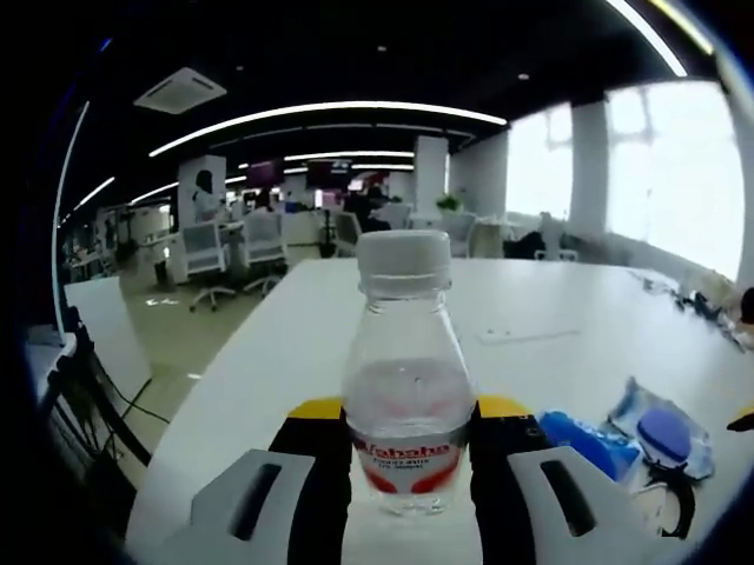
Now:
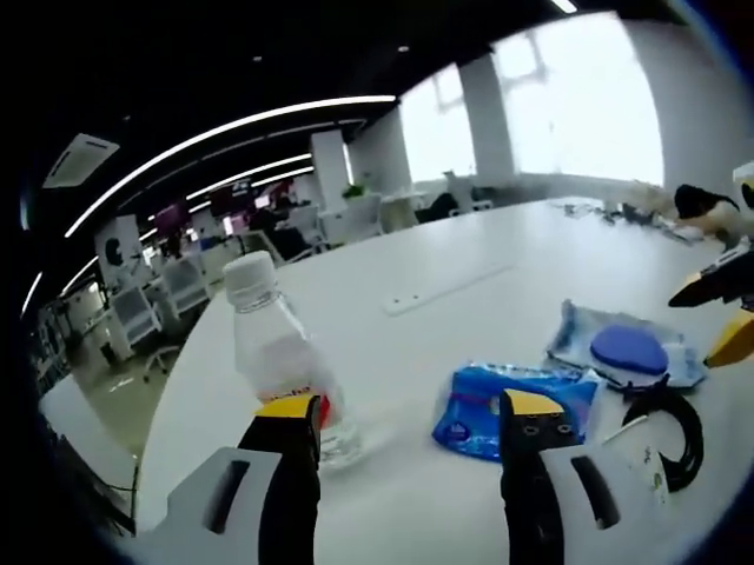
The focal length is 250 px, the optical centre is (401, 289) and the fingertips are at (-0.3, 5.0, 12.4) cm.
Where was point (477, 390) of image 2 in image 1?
[560, 435]
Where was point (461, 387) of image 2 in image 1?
[547, 429]
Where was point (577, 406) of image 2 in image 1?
[619, 464]
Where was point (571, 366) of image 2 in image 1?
[621, 433]
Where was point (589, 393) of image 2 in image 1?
[631, 457]
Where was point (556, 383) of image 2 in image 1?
[608, 442]
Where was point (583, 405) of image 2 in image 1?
[624, 465]
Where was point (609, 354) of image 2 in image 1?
[650, 433]
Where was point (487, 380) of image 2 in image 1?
[567, 426]
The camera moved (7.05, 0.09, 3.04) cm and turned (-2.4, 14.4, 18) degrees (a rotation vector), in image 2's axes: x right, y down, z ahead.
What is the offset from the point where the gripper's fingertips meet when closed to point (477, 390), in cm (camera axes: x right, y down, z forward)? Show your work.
In image 1: (560, 435)
Lens distortion: too large to triangulate
Depth ~ 19.1 cm
Right of the camera ~ 6.4 cm
Down from the camera ~ 8.4 cm
From the fingertips = (right, down, depth) - fingertips = (6.4, 8.4, 19.1) - (-0.3, 5.0, 12.4) = (6.7, 3.4, 6.7) cm
Would closing now pinch that exact spot? no
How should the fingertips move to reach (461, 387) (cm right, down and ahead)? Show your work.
In image 1: (547, 429)
Lens distortion: too large to triangulate
Depth ~ 19.4 cm
Right of the camera ~ 5.0 cm
Down from the camera ~ 8.2 cm
From the fingertips = (right, down, depth) - fingertips = (5.0, 8.2, 19.4) - (-0.3, 5.0, 12.4) = (5.3, 3.2, 7.0) cm
Would closing now pinch that exact spot? no
